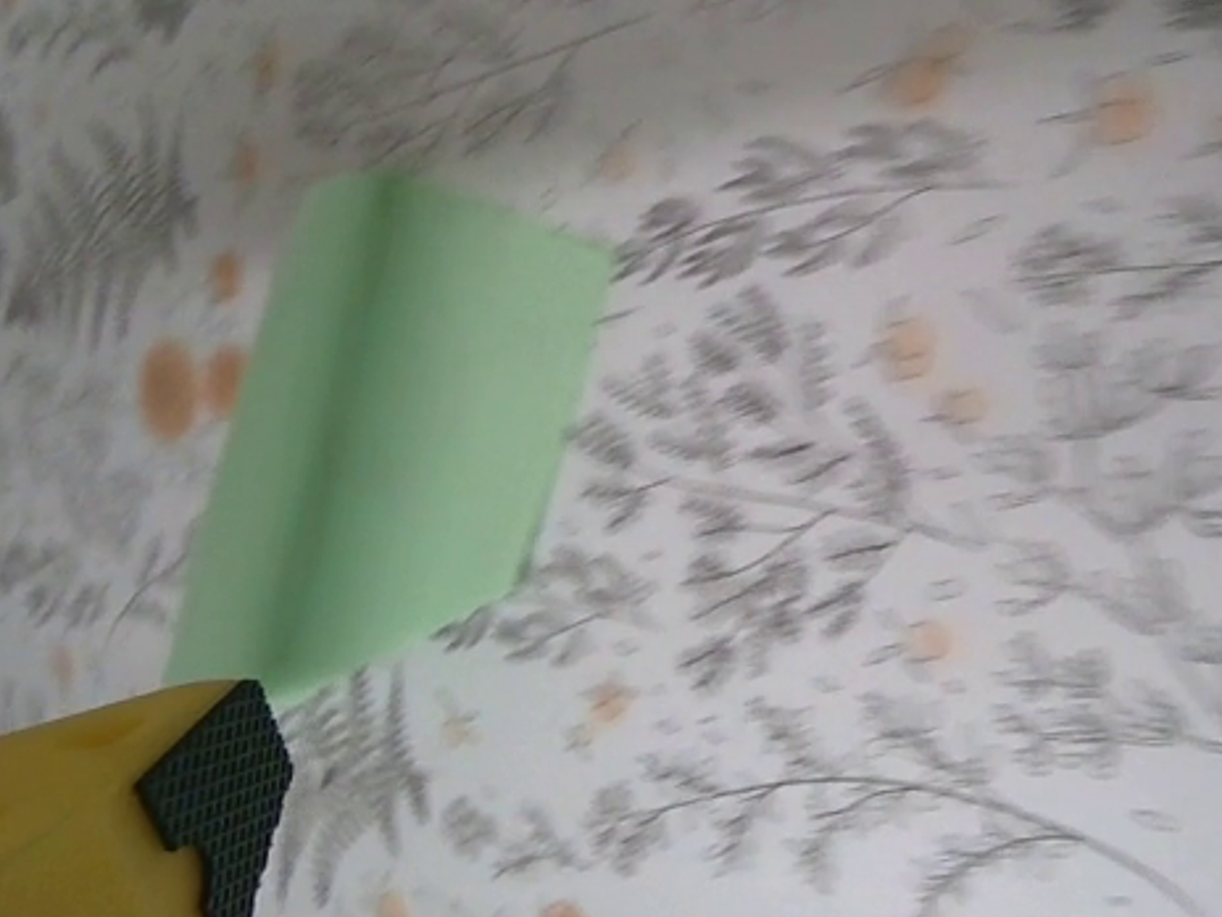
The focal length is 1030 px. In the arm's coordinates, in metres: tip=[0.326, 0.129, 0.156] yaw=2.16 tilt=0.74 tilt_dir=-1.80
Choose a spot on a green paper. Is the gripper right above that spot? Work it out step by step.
Green paper: at (427, 328)
Going straight down, the gripper lands at: (1122, 537)
Gap right in the image ≈ -0.207 m
Gap up in the image ≈ 0.055 m
Image right, in the arm's axes = (cos(yaw), sin(yaw)) = (cos(2.16), sin(2.16)) = (-0.556, 0.831)
Image up, in the arm's axes = (-sin(yaw), cos(yaw)) = (-0.831, -0.556)
Move = gap right · image right + gap up · image up = -0.207 · (-0.556, 0.831) + 0.055 · (-0.831, -0.556) = (0.069, -0.203) m
New position = tip + move = (0.326, 0.129) + (0.069, -0.203) = (0.395, -0.074) m
Distance to move = √(0.069² + (-0.203)²) = 0.214 m
Lined up (within 0.02 m)? 0.214 ≥ 0.02, so no
